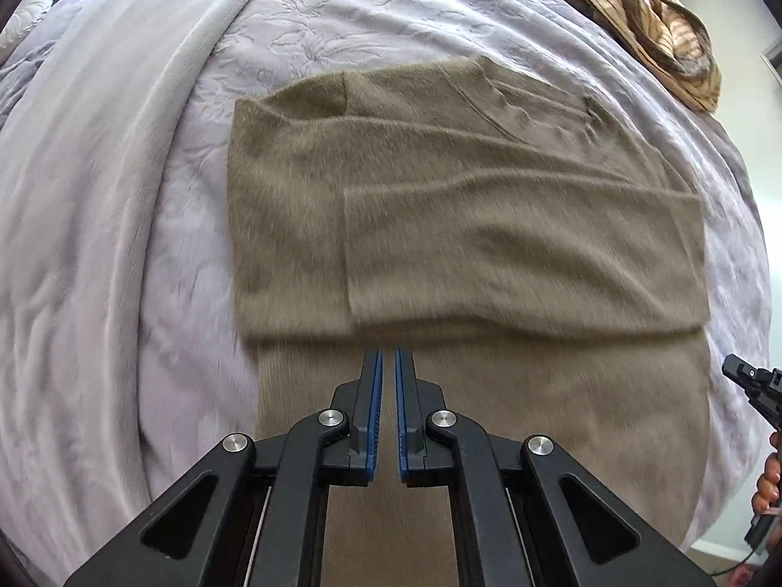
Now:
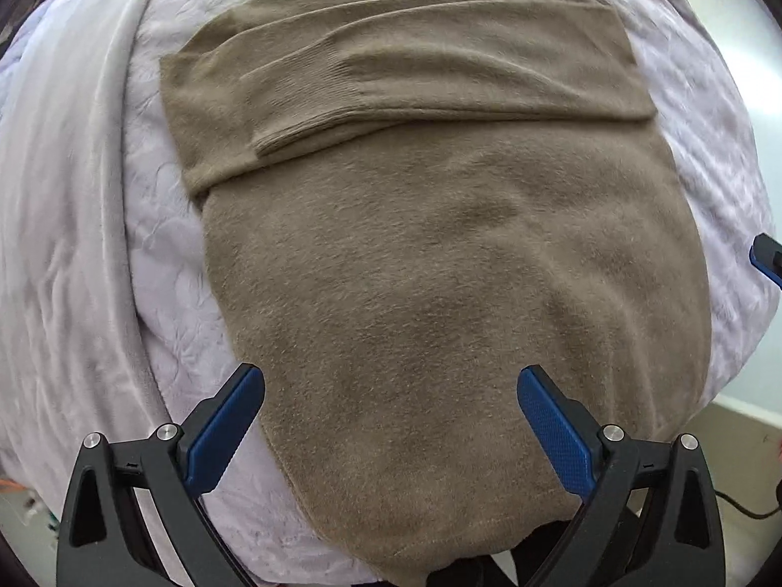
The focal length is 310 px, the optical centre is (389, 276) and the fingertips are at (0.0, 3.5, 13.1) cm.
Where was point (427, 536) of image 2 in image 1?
out of view
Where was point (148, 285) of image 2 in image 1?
[161, 408]
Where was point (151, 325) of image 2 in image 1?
[158, 453]
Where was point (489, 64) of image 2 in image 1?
[612, 277]
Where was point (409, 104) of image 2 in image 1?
[538, 318]
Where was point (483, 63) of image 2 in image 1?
[608, 275]
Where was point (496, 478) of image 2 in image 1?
out of view
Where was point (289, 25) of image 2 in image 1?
[417, 138]
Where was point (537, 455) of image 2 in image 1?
out of view
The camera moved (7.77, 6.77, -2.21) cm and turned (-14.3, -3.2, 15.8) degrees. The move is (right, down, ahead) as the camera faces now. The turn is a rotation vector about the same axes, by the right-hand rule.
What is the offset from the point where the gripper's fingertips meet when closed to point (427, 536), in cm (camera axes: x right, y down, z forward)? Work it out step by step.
Match in image 1: out of view, so can't triangulate
Estimated depth ≈ 16.9 cm
Right of the camera ≈ 2.8 cm
Down from the camera ≈ 19.3 cm
Offset = (right, down, depth) - fingertips = (2.8, 19.3, 16.9) - (0.0, 3.5, 13.1) = (2.8, 15.8, 3.8) cm
Between the fingers? no
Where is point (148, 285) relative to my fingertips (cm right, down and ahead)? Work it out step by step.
Match in image 1: (161, 408)
Lens distortion: too large to triangulate
Estimated depth ≈ 18.3 cm
Right of the camera ≈ -18.3 cm
Down from the camera ≈ 0.7 cm
Offset = (right, down, depth) - fingertips = (-18.3, 0.7, 18.3) - (0.0, 3.5, 13.1) = (-18.3, -2.8, 5.2) cm
Between the fingers? no
